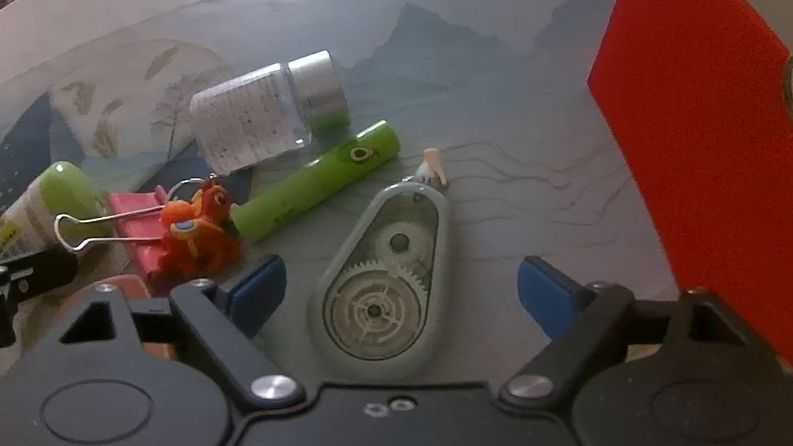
length of the tube at (319, 180): 7.9cm.
farther item, the red box at (723, 142) vs the tube at (319, 180): The tube.
the correction tape dispenser at (384, 276) / the bottle at (267, 118) distance: 8.1cm.
estimated width of the tube at (319, 180): 1.8cm.
